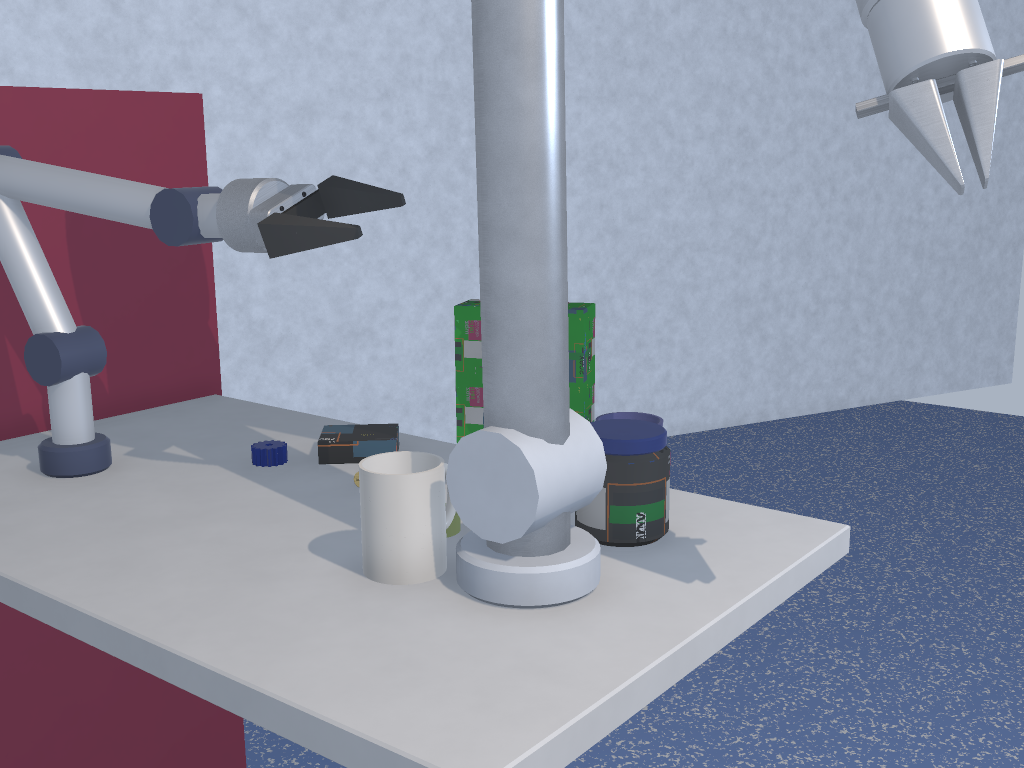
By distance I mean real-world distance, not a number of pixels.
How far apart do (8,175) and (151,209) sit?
0.660ft

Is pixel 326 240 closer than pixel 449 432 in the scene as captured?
Yes

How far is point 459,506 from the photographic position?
0.895m

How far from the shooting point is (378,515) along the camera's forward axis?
3.008ft

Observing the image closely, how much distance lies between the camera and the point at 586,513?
1.013 metres

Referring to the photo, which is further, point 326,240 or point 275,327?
point 275,327

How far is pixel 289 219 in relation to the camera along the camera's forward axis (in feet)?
3.336

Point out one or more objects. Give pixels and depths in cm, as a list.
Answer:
- gear [269, 453]: 126.7 cm
- jar [630, 485]: 98.9 cm

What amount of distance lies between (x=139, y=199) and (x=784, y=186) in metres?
4.065

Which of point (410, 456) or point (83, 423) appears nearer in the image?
point (410, 456)

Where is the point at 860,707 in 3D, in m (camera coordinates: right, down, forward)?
(0.781, 0.725, 2.472)

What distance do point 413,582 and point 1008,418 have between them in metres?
4.739

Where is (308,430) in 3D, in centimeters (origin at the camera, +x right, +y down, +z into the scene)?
(-26.4, 6.0, 143.4)

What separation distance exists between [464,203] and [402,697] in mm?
3509

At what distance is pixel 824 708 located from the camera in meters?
2.468

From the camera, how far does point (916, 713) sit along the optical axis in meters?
2.443

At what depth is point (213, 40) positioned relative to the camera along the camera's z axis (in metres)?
3.606

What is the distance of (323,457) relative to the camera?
4.190 feet
